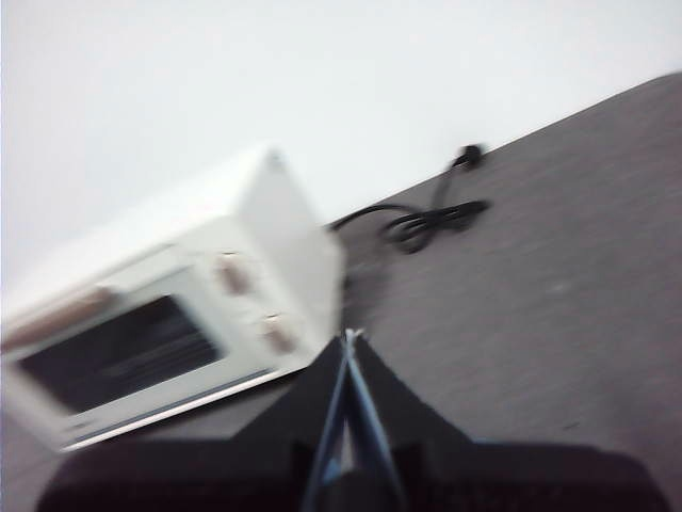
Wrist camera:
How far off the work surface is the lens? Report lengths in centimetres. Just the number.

27.8

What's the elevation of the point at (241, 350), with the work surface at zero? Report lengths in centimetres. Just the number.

4.9

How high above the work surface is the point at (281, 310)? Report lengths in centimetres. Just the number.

7.8

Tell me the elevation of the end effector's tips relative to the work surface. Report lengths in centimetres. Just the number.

19.5

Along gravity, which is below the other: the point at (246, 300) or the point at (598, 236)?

point at (598, 236)

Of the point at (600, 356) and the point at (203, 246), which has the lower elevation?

point at (600, 356)

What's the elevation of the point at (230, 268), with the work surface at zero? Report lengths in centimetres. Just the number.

13.1

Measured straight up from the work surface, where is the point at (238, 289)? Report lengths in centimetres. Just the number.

11.0

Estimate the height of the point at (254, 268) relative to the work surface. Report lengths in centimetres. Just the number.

12.3

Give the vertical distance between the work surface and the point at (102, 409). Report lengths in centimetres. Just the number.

2.4

